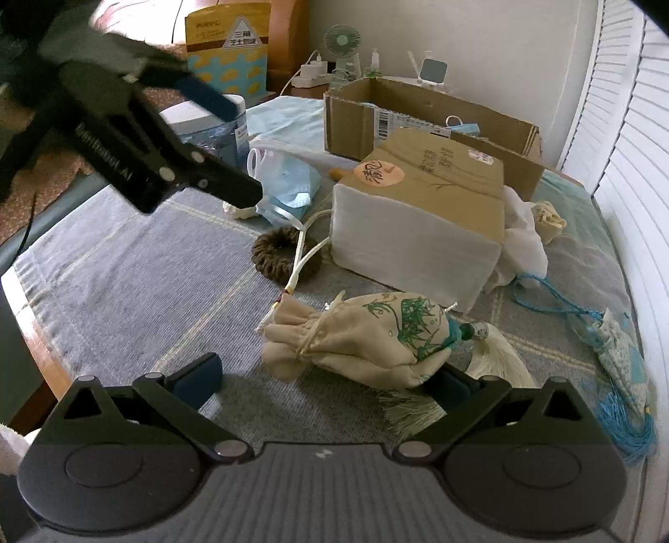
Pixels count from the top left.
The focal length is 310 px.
1. I want to know how far the spot at pixel column 443, row 295 is from the camera. In cm, please. Round it. Answer in JSON.
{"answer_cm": 17}
2. I want to know how far the spot at pixel column 396, row 52 is from the camera. In cm, please. Round it. Answer in JSON.
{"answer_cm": 77}
3. I want to know how far the spot at pixel column 62, row 311 is from the camera. In cm, please. Round it. Answer in JSON.
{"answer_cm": 17}
4. I want to know how far the spot at pixel column 557, row 310 is from the camera. In cm, please. Round it. Answer in JSON.
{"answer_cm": 17}
5. I want to know how far the spot at pixel column 129, row 63 is from the camera. In cm, please. Round it. Answer in JSON.
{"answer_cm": 11}
6. I want to know how far the spot at pixel column 190, row 55 is from the camera. In cm, please. Round it. Answer in JSON.
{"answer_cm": 64}
